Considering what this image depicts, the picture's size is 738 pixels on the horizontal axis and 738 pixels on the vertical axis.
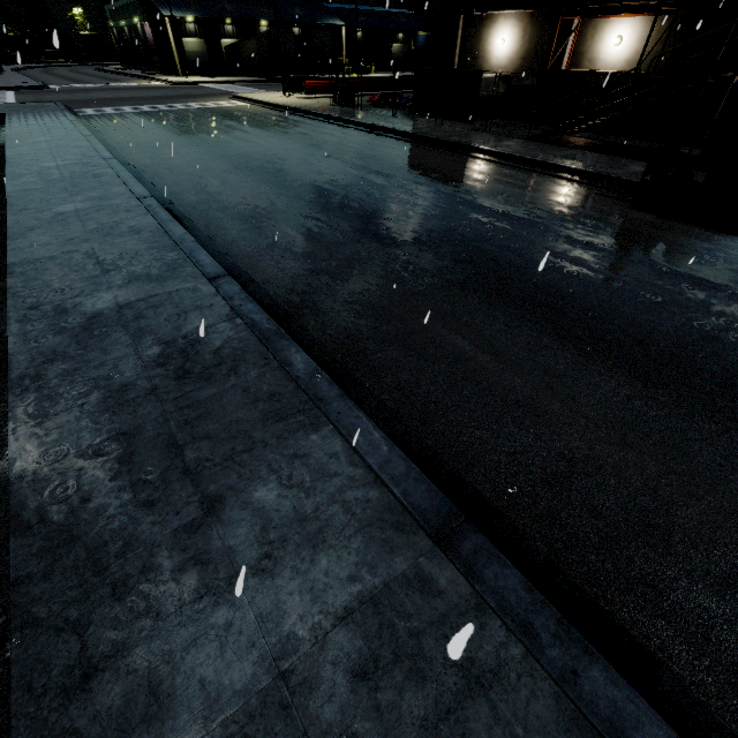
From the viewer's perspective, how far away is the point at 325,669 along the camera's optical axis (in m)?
2.16

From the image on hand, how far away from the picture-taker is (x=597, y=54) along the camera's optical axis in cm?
1892

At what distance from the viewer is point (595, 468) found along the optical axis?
353cm

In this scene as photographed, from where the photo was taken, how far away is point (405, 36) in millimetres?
69562

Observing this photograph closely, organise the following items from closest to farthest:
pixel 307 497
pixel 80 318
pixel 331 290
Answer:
pixel 307 497, pixel 80 318, pixel 331 290

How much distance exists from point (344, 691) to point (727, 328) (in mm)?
6724

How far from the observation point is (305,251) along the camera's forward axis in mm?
7238

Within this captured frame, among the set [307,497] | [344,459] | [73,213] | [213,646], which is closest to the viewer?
[213,646]

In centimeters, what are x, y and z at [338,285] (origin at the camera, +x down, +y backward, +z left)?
(-141, -623, 52)

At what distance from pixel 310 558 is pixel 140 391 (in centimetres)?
261

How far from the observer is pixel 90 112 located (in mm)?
22203

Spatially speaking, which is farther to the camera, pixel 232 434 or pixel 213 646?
pixel 232 434

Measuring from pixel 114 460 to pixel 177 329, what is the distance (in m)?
2.03

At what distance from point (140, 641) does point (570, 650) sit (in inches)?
103

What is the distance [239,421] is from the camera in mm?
3588

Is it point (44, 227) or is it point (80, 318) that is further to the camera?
point (44, 227)

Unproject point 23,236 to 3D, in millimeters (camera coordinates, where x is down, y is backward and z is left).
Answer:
(-2502, -6992, 6544)

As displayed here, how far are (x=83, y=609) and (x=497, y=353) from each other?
15.3 ft

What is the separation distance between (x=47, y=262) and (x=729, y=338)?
10569 millimetres

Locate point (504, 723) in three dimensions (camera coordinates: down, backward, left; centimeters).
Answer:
(192, -199, -73)

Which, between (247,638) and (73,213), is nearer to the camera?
(247,638)

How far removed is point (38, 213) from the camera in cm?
796

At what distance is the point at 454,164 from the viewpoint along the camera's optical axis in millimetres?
12953
